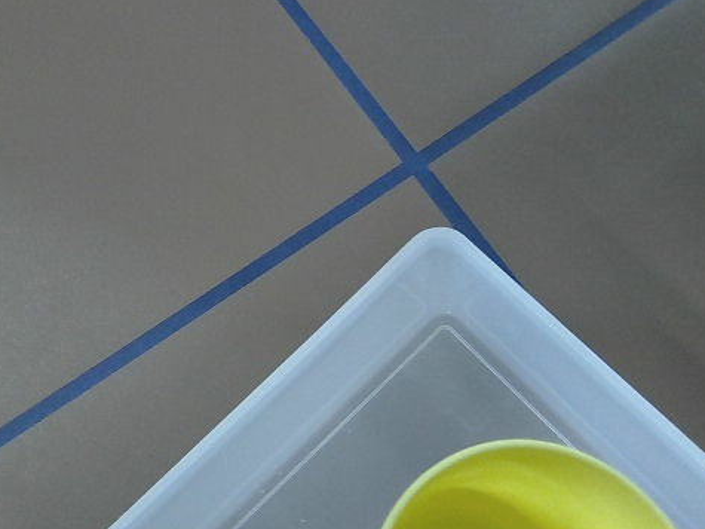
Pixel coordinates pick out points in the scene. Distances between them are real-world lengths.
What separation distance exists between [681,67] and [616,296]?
0.460 ft

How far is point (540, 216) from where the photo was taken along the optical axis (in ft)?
1.236

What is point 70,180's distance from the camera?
1.396 ft

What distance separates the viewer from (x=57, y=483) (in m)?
0.368

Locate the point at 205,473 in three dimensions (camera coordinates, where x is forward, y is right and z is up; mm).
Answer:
(351, -74, -106)

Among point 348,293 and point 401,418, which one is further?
point 348,293

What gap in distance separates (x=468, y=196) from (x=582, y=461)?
0.672ft

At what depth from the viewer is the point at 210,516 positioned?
35.1 centimetres

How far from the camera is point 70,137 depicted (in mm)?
435

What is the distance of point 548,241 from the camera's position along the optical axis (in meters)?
0.372

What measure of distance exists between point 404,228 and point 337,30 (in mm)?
141

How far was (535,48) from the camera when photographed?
0.408 metres

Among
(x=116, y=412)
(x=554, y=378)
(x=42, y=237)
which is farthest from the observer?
(x=42, y=237)

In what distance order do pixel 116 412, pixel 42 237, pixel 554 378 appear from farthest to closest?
pixel 42 237
pixel 116 412
pixel 554 378

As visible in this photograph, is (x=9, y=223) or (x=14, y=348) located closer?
(x=14, y=348)

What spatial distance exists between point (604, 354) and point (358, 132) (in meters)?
0.182

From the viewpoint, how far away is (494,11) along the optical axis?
41.9cm

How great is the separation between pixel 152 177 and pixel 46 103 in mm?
100

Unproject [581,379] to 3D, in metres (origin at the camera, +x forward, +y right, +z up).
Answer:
(0.337, 0.109, -0.055)

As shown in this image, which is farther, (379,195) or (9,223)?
(9,223)

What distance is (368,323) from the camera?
1.183 ft

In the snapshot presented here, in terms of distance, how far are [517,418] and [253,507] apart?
13.9 cm

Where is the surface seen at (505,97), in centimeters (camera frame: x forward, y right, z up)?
(40.1, 8.9, 9.7)
